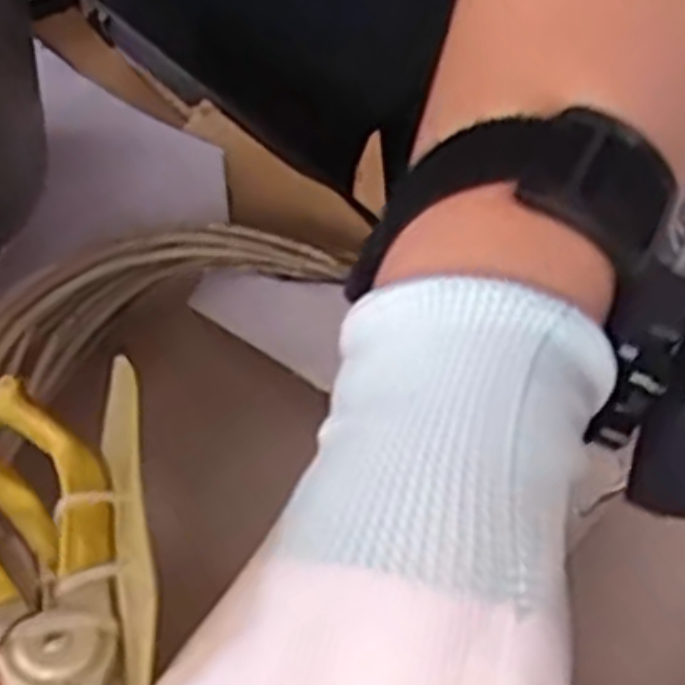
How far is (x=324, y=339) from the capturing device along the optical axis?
377 mm

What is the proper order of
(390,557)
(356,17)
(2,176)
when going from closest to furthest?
(390,557), (2,176), (356,17)

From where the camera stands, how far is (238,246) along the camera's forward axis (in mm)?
401

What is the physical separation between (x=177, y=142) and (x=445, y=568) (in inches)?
14.22

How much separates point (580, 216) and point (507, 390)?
47mm

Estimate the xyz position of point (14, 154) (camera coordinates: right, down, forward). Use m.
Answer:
(-0.123, -0.071, 0.381)

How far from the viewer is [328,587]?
169 millimetres

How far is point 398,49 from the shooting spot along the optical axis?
0.606 meters

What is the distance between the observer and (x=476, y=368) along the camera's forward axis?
0.191 m

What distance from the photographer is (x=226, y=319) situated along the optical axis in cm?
40.2

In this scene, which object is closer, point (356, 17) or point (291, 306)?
point (291, 306)

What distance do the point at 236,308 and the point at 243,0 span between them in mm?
222

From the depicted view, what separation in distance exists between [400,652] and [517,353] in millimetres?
60

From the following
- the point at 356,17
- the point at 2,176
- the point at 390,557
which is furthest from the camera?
the point at 356,17

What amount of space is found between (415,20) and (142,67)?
6.11 inches

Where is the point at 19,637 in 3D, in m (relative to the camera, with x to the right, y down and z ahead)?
(-0.061, 0.056, 0.186)

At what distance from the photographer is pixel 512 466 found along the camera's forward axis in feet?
0.593

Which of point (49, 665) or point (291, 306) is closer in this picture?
point (49, 665)

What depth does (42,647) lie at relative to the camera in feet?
0.606

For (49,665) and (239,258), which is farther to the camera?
(239,258)

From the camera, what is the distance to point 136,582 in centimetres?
19.5

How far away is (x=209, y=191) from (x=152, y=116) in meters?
0.068

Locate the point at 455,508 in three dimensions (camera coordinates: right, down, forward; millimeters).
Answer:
(18, 28, 173)
